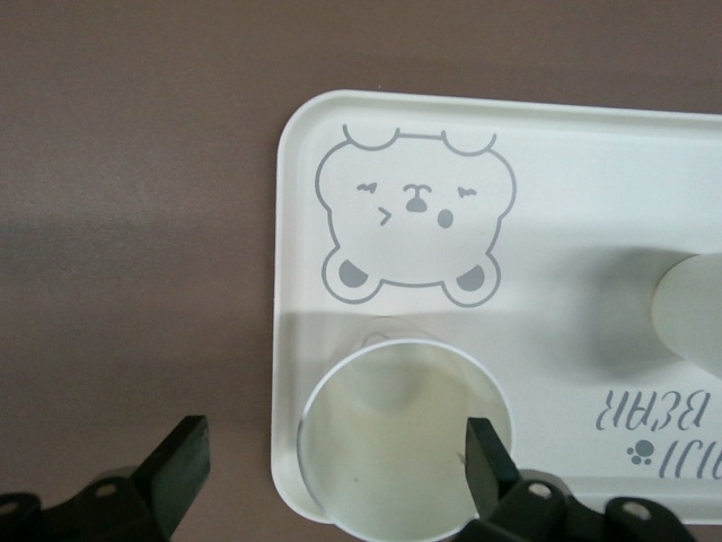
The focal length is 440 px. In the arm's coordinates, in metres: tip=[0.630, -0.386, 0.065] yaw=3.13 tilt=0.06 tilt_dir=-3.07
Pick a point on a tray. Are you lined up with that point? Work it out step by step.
Tray: pixel (520, 230)
Going straight down, the gripper lands at: (337, 386)
Offset right in the image ~ 0.098 m
Offset up in the image ~ 0.078 m
Image right, in the arm's axes = (cos(yaw), sin(yaw)) = (cos(3.13), sin(3.13)) = (-1.000, 0.012)
Image up, in the arm's axes = (-sin(yaw), cos(yaw)) = (-0.012, -1.000)
Move = offset right * image right + offset up * image up = 0.098 * (-1.000, 0.012) + 0.078 * (-0.012, -1.000) = (-0.099, -0.077) m
Target = tip + move = (0.630, -0.386) + (-0.099, -0.077) = (0.531, -0.463) m
Distance to move = sqrt((-0.099)**2 + (-0.077)**2) = 0.125 m
Lined up (within 0.02 m)? 0.125 >= 0.02, so no
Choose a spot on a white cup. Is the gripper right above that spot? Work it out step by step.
White cup: pixel (688, 296)
Going straight down, the gripper lands at: (337, 386)
Offset right in the image ~ 0.174 m
Offset up in the image ~ 0.044 m
Image right, in the arm's axes = (cos(yaw), sin(yaw)) = (cos(3.13), sin(3.13)) = (-1.000, 0.012)
Image up, in the arm's axes = (-sin(yaw), cos(yaw)) = (-0.012, -1.000)
Move = offset right * image right + offset up * image up = 0.174 * (-1.000, 0.012) + 0.044 * (-0.012, -1.000) = (-0.175, -0.042) m
Target = tip + move = (0.630, -0.386) + (-0.175, -0.042) = (0.455, -0.428) m
Distance to move = sqrt((-0.175)**2 + (-0.042)**2) = 0.180 m
Lined up (within 0.02 m)? 0.180 >= 0.02, so no
